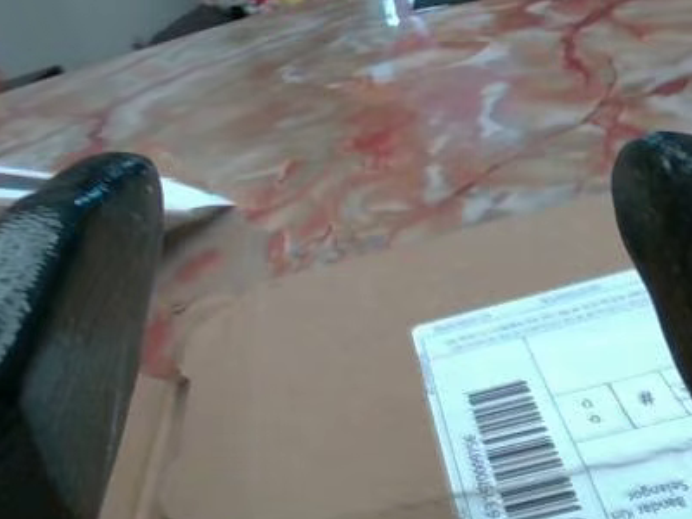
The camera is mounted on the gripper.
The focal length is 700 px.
I need to know which is nearer the camera, the barcode label seen at (583, 426) or the spot at (127, 120).
the barcode label seen at (583, 426)

Need depth of the spot at (192, 199) from the camera. Use cm.
around 36.5 cm

Find the depth of the spot at (260, 294). Use cm.
around 25.4 cm

